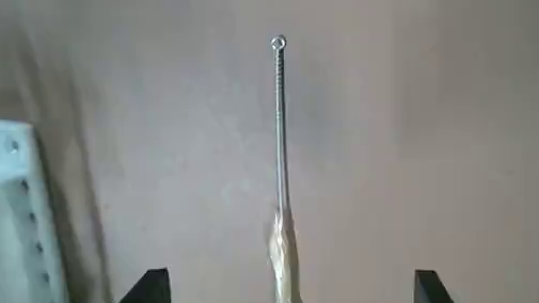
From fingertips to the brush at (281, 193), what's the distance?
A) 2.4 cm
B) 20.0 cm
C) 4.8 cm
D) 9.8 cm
D
